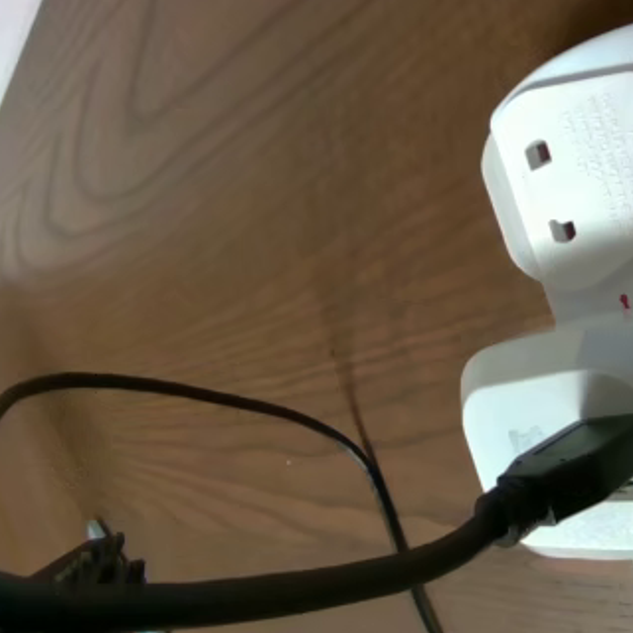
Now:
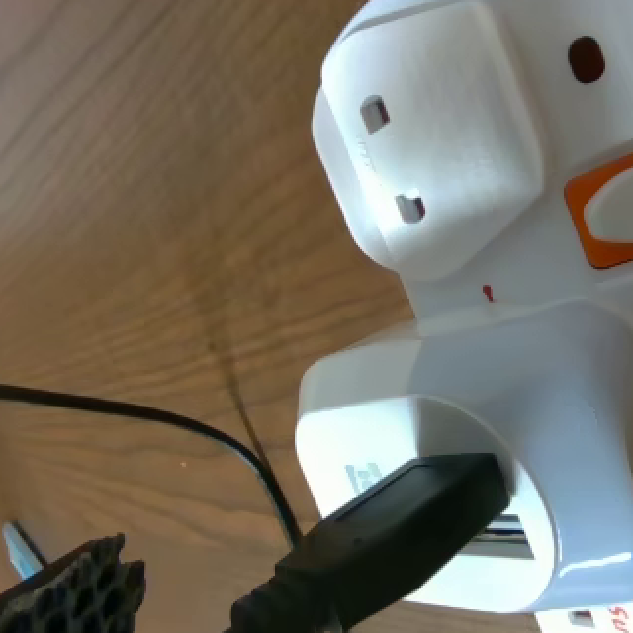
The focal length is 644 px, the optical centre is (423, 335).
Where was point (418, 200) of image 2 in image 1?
[569, 224]
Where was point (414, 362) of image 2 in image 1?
[579, 346]
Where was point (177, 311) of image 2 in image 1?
[302, 321]
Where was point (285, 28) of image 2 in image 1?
[440, 83]
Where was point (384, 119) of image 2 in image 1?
[546, 159]
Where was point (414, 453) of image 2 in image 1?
[577, 417]
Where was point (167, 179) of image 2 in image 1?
[310, 204]
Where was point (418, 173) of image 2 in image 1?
[572, 202]
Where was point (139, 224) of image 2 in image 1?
[276, 243]
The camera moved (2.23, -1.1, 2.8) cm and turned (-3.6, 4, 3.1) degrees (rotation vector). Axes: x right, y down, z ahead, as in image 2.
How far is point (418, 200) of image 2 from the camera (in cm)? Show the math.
Match in image 1: (569, 224)
Lens distortion: small
Without the rotation = (569, 224) rotated by (3.6, -4, -3.1) degrees = (517, 177)
Shift in x = 517 - 418 = 99 px
Pixels from centre = 517 - 423 = 94 px
Depth = (focal length × move right - pixels from centre × move ahead) / shift = (644 × 2.23 - 94 × 2.8) / 99 = (1436.12 - 263.2) / 99 = 1172.92 / 99 = 11.8 cm
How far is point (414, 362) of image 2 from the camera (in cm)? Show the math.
Match in image 1: (579, 346)
Lens distortion: small
Without the rotation = (579, 346) rotated by (3.6, -4, -3.1) degrees = (532, 299)
Shift in x = 532 - 414 = 118 px
Pixels from centre = 532 - 423 = 109 px
Depth = (focal length × move right - pixels from centre × move ahead) / shift = (644 × 2.23 - 109 × 2.8) / 118 = (1436.12 - 305.2) / 118 = 1130.92 / 118 = 9.6 cm
